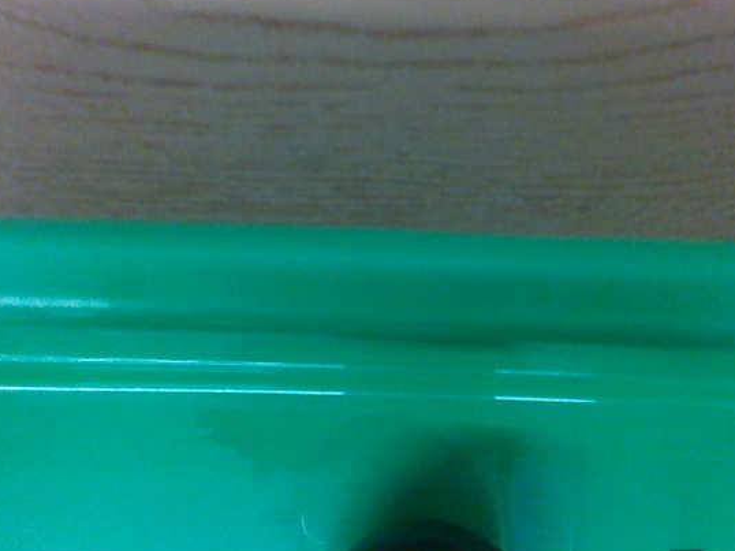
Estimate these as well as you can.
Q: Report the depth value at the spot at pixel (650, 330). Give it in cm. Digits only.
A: 10.1
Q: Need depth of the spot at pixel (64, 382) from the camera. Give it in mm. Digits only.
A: 223
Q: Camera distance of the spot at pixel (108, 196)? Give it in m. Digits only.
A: 0.229
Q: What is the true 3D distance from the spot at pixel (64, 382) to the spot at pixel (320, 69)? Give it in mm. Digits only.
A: 108
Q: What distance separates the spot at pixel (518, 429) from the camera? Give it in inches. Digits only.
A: 8.8
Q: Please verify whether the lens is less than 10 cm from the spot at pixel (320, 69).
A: no
